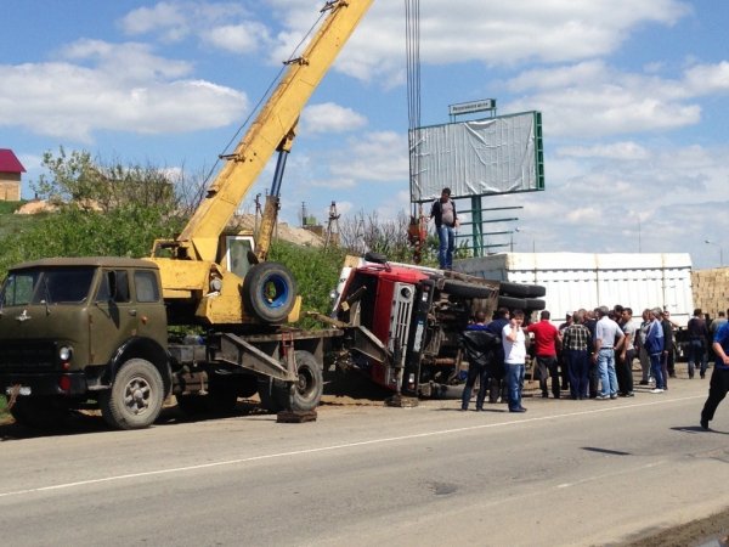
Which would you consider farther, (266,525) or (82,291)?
(82,291)

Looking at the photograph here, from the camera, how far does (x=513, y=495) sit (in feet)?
32.1

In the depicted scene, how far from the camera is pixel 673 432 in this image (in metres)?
14.6

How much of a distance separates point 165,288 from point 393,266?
5.76 metres

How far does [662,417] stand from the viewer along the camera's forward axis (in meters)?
16.5

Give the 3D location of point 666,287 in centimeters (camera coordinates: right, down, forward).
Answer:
(822, 38, 2903)

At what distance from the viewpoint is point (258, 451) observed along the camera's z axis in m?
12.7

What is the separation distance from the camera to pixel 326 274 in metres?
27.5

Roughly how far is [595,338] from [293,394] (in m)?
6.52

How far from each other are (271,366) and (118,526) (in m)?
8.92

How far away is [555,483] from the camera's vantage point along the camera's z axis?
1043 centimetres

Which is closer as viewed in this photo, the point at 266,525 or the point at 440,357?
the point at 266,525

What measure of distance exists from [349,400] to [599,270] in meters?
9.66

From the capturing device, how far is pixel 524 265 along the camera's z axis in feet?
82.0

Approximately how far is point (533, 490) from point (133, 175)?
29.9m

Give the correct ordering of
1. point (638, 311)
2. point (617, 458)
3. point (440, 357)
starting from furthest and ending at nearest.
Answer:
point (638, 311) > point (440, 357) > point (617, 458)

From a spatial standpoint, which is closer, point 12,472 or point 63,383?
point 12,472

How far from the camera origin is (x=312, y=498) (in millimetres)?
9477

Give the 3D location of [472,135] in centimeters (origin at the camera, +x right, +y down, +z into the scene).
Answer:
(465, -597, 4616)

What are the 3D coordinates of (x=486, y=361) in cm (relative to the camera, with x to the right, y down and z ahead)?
(209, 151, 1828)

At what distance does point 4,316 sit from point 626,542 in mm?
10124

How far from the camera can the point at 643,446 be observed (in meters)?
13.1

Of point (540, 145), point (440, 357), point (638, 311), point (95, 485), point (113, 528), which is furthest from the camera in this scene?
point (540, 145)
